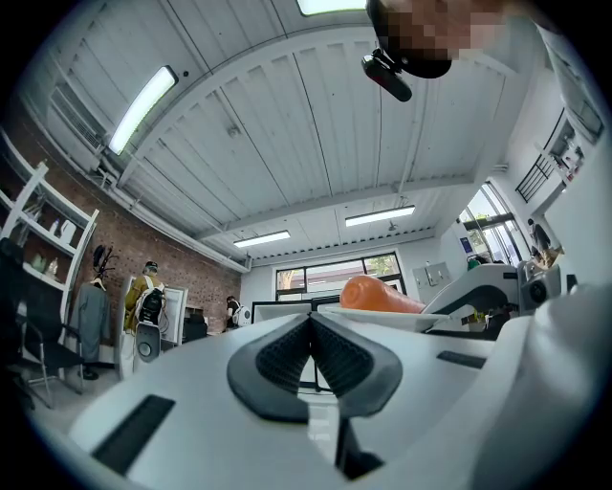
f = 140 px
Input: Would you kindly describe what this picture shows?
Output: It is a wide-angle view from a gripper in a bright workshop-like room, with shelving, hanging clothes, windows and various equipment around it.
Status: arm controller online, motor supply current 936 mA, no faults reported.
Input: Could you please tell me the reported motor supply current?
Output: The reported motor supply current is 936 mA.
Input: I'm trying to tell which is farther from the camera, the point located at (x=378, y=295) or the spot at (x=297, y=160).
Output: the spot at (x=297, y=160)
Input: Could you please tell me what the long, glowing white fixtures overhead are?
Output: They are ceiling lights.
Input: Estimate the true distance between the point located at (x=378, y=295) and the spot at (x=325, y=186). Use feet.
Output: roughly 7.2 feet
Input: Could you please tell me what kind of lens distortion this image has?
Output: Strong fisheye distortion
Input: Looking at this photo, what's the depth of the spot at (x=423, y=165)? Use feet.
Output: roughly 5.5 feet
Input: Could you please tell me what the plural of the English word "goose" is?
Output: Geese
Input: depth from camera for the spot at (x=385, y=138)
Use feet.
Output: roughly 4.6 feet
